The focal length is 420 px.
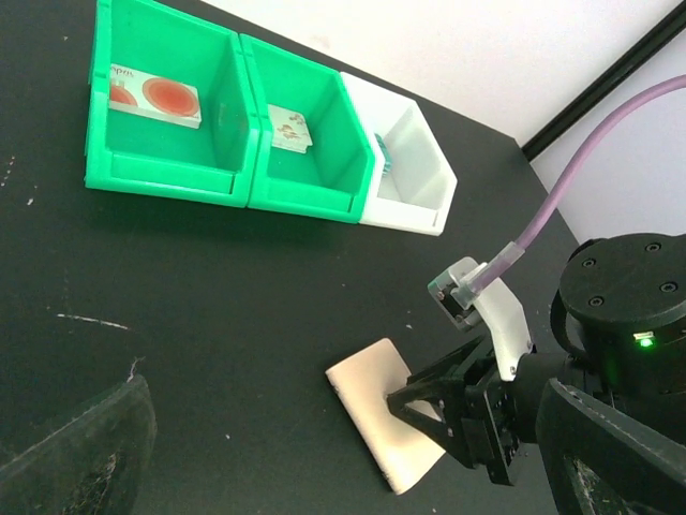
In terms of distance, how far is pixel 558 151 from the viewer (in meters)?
0.906

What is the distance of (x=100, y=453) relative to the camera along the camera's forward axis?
7.6 centimetres

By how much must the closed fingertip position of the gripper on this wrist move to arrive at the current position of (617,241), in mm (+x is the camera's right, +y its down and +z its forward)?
(132, -42, 106)

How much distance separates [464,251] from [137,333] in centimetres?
40.6

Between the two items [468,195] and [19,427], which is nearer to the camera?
[19,427]

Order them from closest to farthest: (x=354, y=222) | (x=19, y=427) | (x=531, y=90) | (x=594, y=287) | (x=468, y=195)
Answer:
(x=594, y=287)
(x=19, y=427)
(x=354, y=222)
(x=468, y=195)
(x=531, y=90)

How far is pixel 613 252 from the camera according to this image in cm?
19.8

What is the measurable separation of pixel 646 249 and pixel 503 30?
0.674 metres

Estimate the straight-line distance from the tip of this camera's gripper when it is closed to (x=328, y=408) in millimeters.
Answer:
244

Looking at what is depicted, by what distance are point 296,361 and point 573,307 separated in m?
0.211

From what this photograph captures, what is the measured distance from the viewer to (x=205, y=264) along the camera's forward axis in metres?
0.340

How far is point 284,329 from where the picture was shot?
1.131ft

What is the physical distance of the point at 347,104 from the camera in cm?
44.7

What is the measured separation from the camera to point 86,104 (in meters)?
0.367

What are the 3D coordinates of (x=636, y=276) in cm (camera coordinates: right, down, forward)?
(12.9, 0.7, 18.3)

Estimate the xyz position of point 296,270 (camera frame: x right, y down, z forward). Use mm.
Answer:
(-43, 9, 385)

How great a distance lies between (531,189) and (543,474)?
1.802 ft

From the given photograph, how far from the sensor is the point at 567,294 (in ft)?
0.639

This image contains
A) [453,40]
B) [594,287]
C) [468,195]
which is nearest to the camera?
[594,287]

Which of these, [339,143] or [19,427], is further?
[339,143]

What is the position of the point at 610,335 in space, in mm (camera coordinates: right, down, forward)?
(115, 32, 180)

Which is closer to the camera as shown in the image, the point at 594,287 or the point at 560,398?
the point at 560,398

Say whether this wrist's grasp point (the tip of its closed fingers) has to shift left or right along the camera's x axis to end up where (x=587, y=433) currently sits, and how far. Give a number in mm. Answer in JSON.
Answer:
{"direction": "right", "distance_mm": 44}

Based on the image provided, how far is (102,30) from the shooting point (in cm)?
31.1

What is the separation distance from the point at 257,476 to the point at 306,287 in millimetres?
161

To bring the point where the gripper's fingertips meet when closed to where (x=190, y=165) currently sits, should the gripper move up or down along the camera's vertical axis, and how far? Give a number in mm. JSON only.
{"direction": "up", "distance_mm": 107}
